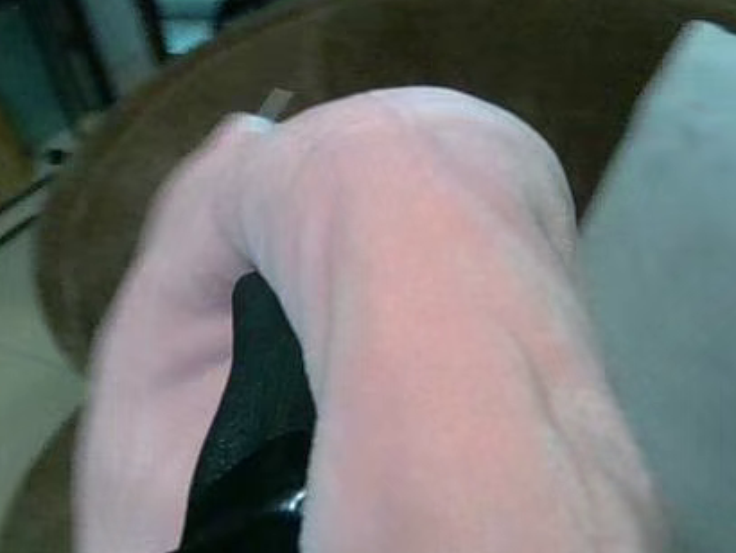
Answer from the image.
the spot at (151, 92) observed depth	697 millimetres
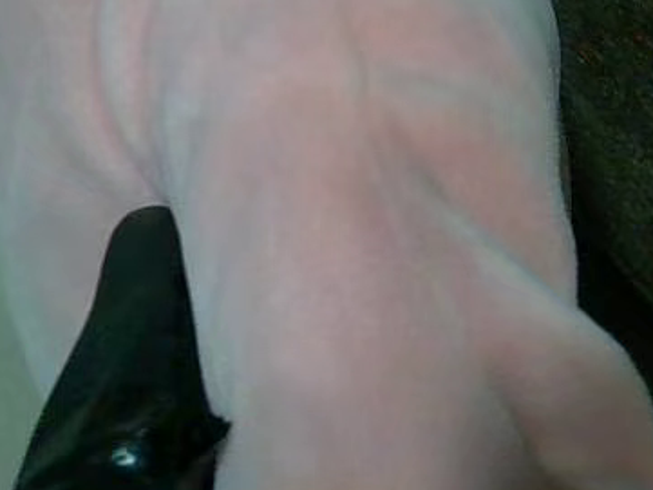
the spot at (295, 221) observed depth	61 millimetres
